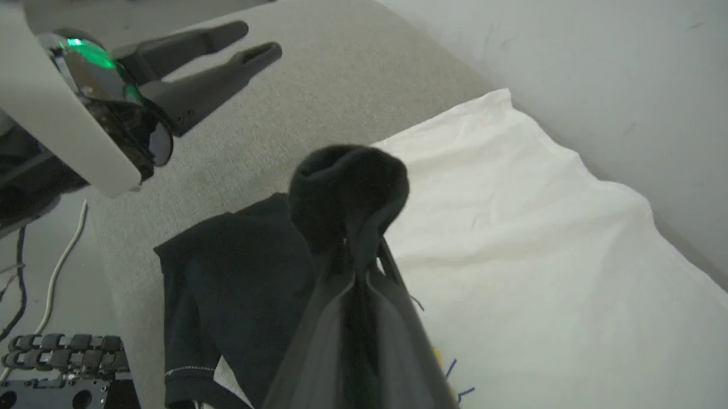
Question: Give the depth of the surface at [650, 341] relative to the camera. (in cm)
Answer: It's roughly 19.3 centimeters from the lens.

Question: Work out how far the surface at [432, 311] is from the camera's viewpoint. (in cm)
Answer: Its depth is about 19.7 centimeters.

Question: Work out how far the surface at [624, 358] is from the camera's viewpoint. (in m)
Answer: Its depth is about 0.186 meters.

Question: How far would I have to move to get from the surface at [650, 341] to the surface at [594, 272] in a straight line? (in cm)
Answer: Roughly 5.5 centimeters in a straight line.

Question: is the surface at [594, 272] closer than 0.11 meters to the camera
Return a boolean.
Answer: false

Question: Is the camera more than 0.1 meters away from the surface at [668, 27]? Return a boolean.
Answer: true

